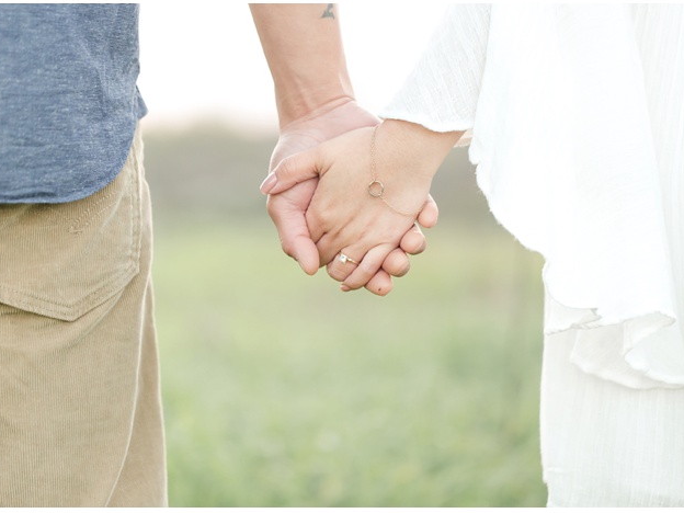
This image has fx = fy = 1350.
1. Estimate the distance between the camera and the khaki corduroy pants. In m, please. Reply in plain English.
I'd say 1.19 m.
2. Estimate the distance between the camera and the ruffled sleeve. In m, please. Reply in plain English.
I'd say 1.24 m.
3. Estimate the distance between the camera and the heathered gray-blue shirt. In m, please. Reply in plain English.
I'd say 1.13 m.
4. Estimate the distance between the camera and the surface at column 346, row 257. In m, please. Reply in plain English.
I'd say 1.44 m.
